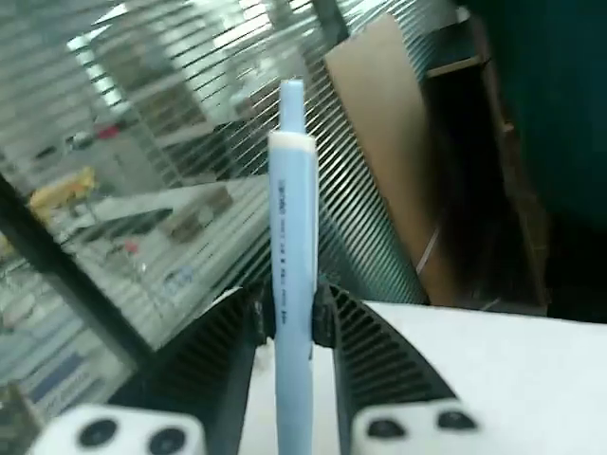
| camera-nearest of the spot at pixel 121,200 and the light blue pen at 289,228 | The light blue pen at 289,228 |
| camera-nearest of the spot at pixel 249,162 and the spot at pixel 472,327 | The spot at pixel 472,327 |
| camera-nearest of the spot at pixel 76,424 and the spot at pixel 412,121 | The spot at pixel 76,424 |
